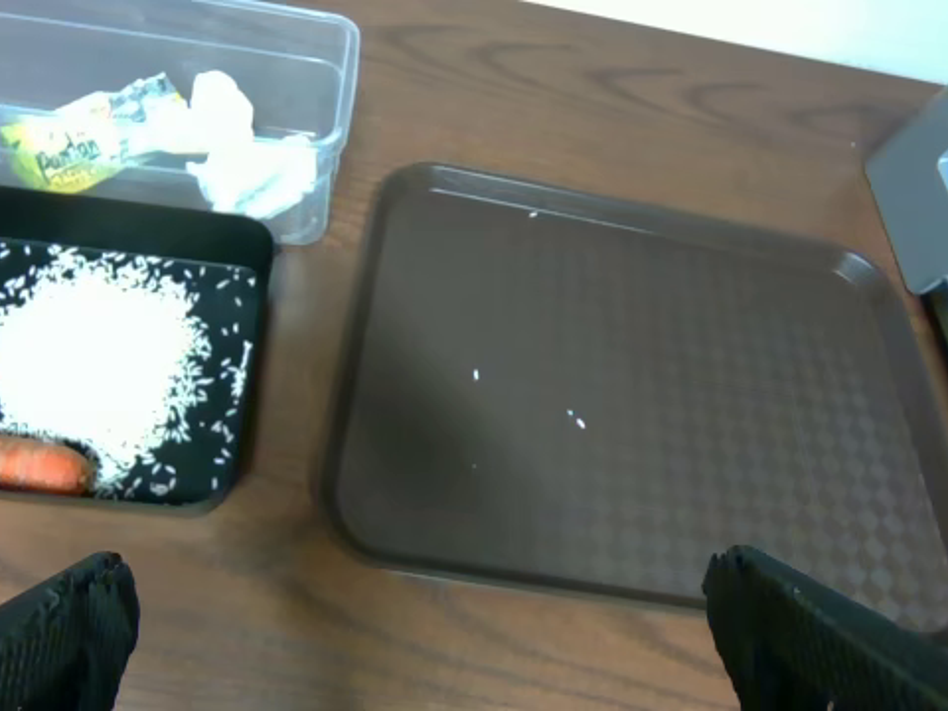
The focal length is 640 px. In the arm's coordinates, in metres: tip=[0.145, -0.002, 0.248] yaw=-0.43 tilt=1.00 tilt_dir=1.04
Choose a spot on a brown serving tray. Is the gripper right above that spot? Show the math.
Brown serving tray: pixel (638, 397)
Where the gripper would land: (332, 690)
Error right in the image ≈ 0.187 m
Error up in the image ≈ 0.174 m
Image right, in the arm's axes = (cos(yaw), sin(yaw)) = (cos(-0.43), sin(-0.43)) = (0.909, -0.417)
Image up, in the arm's axes = (-sin(yaw), cos(yaw)) = (0.417, 0.909)
Move = error right · image right + error up · image up = 0.187 · (0.909, -0.417) + 0.174 · (0.417, 0.909) = (0.243, 0.080) m
New position = tip + move = (0.145, -0.002) + (0.243, 0.080) = (0.388, 0.078) m
Length of the move = √(0.243² + 0.080²) = 0.256 m
Lined up (within 0.02 m)? 0.256 ≥ 0.02, so no
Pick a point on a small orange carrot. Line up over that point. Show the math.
Small orange carrot: pixel (2, 461)
Where the gripper would land: (332, 690)
Error right in the image ≈ -0.177 m
Error up in the image ≈ 0.099 m
Image right, in the arm's axes = (cos(yaw), sin(yaw)) = (cos(-0.43), sin(-0.43)) = (0.909, -0.417)
Image up, in the arm's axes = (-sin(yaw), cos(yaw)) = (0.417, 0.909)
Move = error right · image right + error up · image up = -0.177 · (0.909, -0.417) + 0.099 · (0.417, 0.909) = (-0.120, 0.164) m
New position = tip + move = (0.145, -0.002) + (-0.120, 0.164) = (0.025, 0.162) m
Length of the move = √((-0.120)² + 0.164²) = 0.203 m
Already lined up (within 0.02 m)? 0.203 ≥ 0.02, so no
